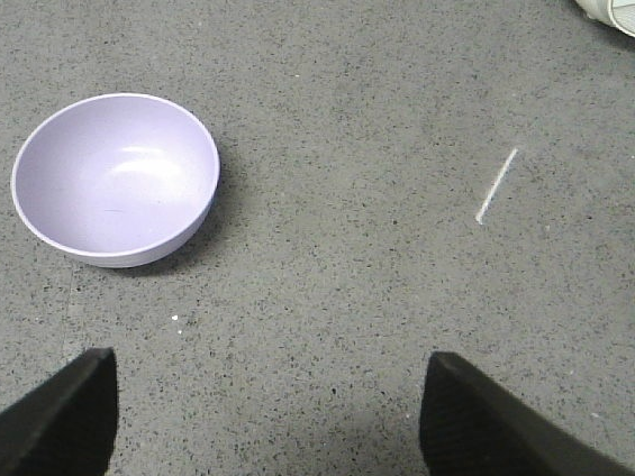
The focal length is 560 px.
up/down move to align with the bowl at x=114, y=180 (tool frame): 2.9 centimeters down
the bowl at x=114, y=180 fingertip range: 33.1 centimeters
